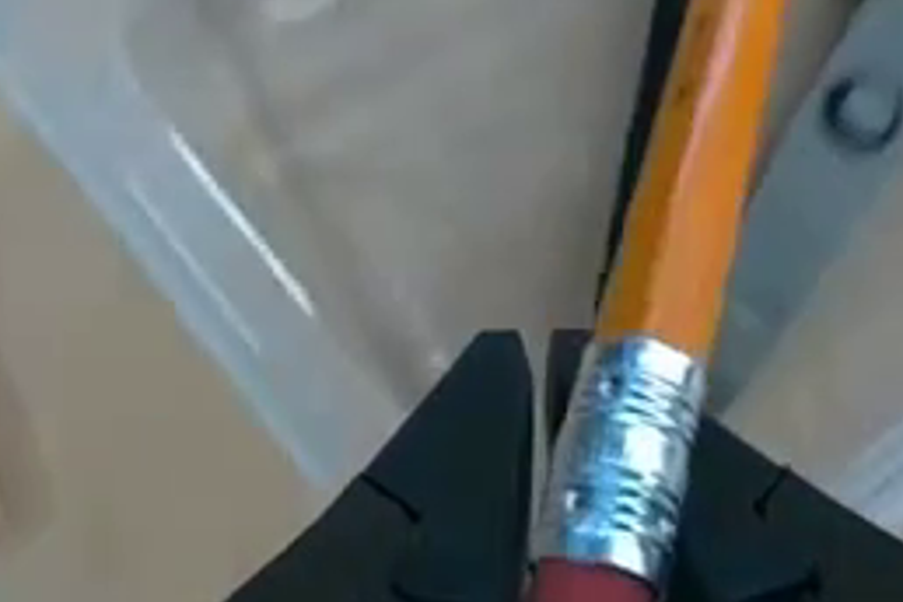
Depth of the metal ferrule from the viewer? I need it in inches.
2.7 in.

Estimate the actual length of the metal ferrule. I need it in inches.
0.6 in.

